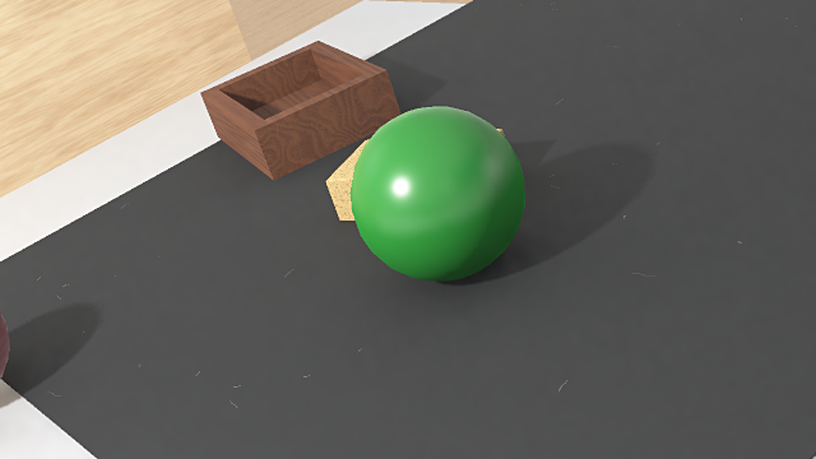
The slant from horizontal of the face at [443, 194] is 65°.
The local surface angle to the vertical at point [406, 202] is 26°.
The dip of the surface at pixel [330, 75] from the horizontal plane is 89°.
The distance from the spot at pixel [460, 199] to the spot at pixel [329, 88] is 27.7 cm.
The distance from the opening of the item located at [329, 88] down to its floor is 2.0 cm.
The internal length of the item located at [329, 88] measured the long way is 8.1 cm.
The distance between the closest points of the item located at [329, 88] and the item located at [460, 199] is 13.7 cm.
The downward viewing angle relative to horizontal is 25°.
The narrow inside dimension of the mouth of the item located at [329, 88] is 5.9 cm.
